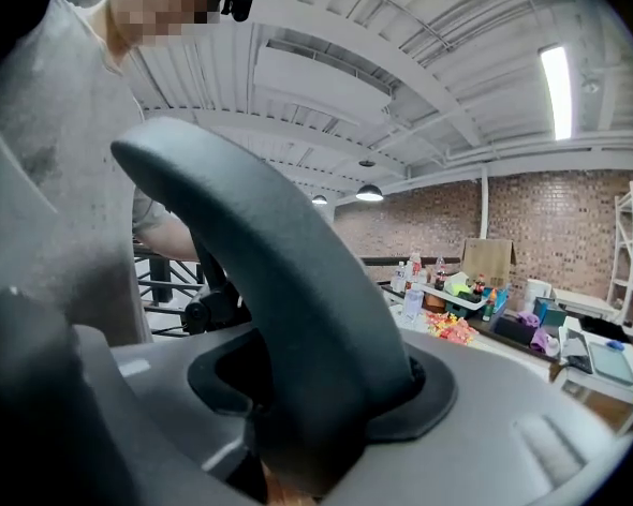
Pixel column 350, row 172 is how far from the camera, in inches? roughly 169.7in
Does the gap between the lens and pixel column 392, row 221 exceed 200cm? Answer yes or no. yes
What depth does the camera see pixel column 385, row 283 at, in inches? roughly 51.8in
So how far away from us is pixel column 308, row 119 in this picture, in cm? roughly 217.0cm
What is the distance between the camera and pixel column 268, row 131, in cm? roughly 220.7cm
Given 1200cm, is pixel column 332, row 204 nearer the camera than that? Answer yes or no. yes
